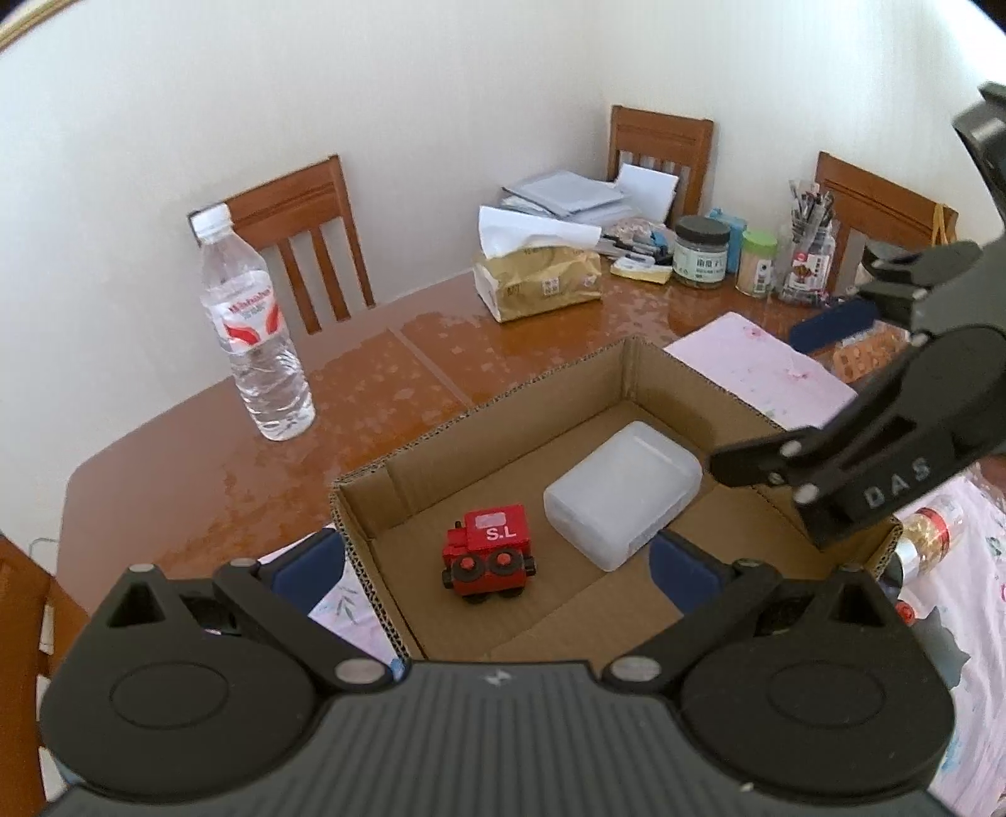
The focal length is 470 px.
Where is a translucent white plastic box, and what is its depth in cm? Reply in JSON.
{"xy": [622, 492], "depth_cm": 26.4}
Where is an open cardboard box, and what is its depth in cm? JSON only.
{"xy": [693, 384], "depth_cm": 31.1}
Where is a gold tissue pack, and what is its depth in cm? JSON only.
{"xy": [542, 282], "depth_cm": 49.6}
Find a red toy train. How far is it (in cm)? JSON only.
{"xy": [490, 557], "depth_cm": 25.7}
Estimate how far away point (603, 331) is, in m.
0.488
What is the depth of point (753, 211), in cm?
105.5
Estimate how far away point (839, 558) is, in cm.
23.6
